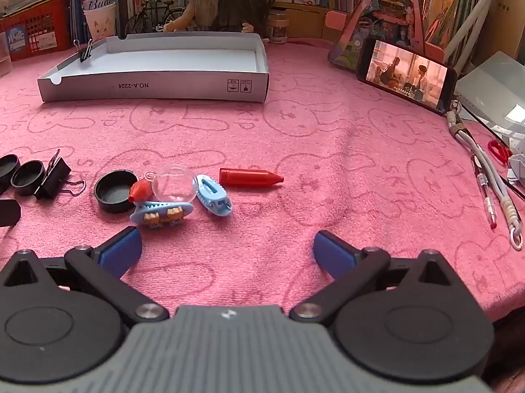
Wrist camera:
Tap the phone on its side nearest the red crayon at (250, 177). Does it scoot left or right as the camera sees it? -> right
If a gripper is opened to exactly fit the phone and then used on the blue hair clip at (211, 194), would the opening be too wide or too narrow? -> too wide
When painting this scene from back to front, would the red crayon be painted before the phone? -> no
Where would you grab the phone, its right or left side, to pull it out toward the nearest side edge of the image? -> right
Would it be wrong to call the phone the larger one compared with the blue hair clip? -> no
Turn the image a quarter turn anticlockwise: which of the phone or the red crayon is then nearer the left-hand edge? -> the phone
